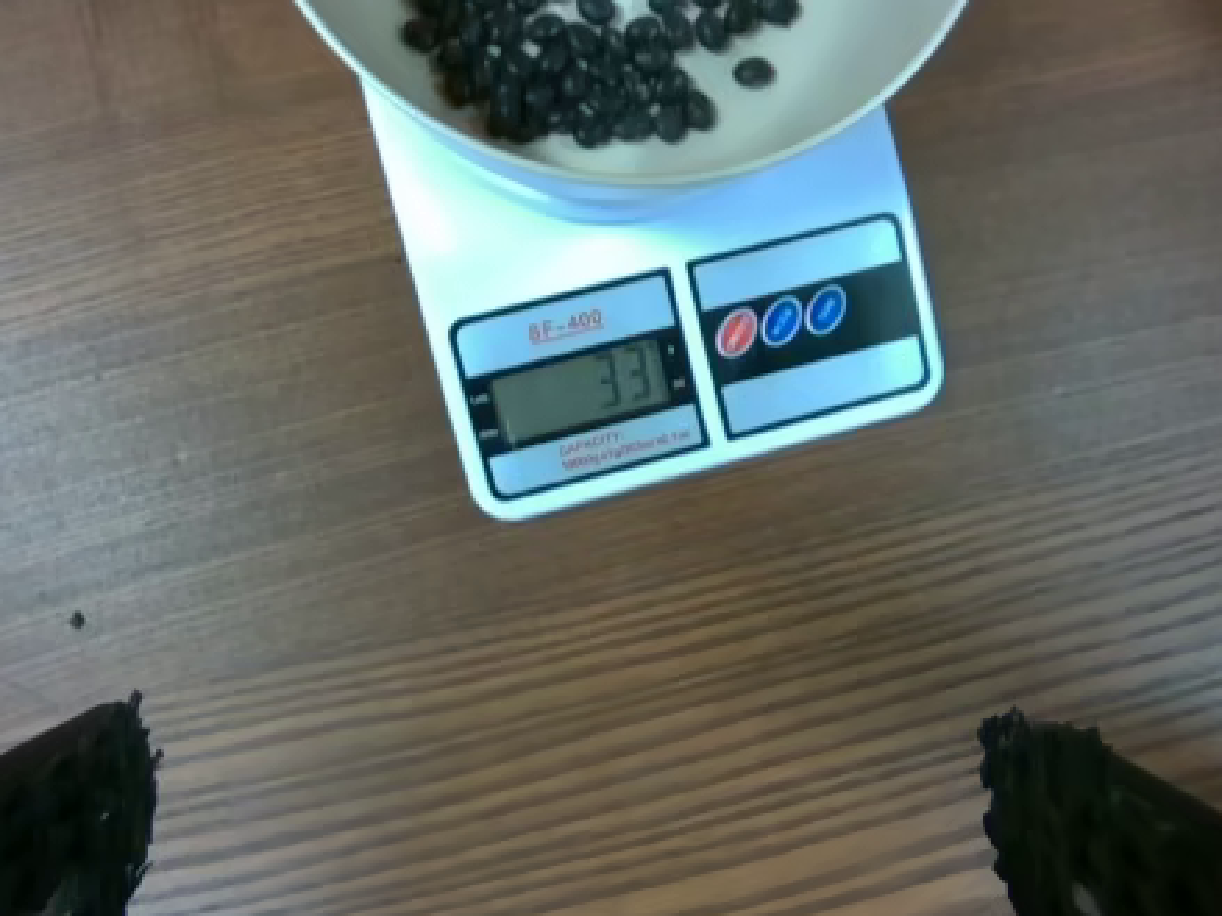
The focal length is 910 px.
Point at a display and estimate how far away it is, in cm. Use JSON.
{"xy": [563, 396], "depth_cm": 27.0}
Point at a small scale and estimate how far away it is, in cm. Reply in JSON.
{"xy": [675, 338], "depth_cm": 27.2}
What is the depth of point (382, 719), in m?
0.283
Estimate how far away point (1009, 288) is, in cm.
30.2
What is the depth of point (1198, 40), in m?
0.309
